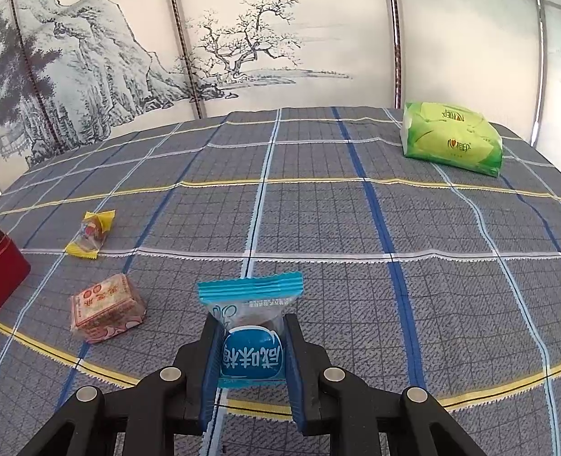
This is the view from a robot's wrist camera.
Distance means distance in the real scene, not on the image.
The vector from the spot at pixel column 359, row 322 to the spot at pixel column 243, row 118 has a length of 17.2 inches.
The vector from the spot at pixel column 39, row 147 to the spot at pixel column 262, row 108 has a length of 29.6 inches.
The vector from the spot at pixel column 322, row 193 to the spot at pixel column 136, row 233 has a length of 7.1 inches.
Of the spot at pixel column 359, row 322 and the spot at pixel column 262, row 108, the one farther from the camera is the spot at pixel column 262, row 108.
The image puts the spot at pixel column 243, row 118 at a depth of 19.2 inches.
